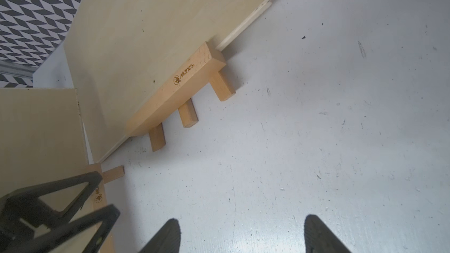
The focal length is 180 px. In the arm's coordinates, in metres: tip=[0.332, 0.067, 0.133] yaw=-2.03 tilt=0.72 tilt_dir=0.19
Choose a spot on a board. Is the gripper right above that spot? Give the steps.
Board: at (156, 7)
Where the gripper would land: (280, 183)
Gap right in the picture ≈ -0.167 m
Gap up in the picture ≈ 0.224 m
Picture right, in the arm's axes = (cos(yaw), sin(yaw)) = (cos(-2.03), sin(-2.03)) = (-0.443, -0.896)
Picture up, in the arm's axes = (-sin(yaw), cos(yaw)) = (0.896, -0.443)
Move = gap right × picture right + gap up × picture up = -0.167 × (-0.443, -0.896) + 0.224 × (0.896, -0.443) = (0.275, 0.050) m
New position = tip + move = (0.332, 0.067) + (0.275, 0.050) = (0.607, 0.117) m
Distance to move = √(0.275² + 0.050²) = 0.280 m
Lined up (within 0.02 m)? 0.280 ≥ 0.02, so no
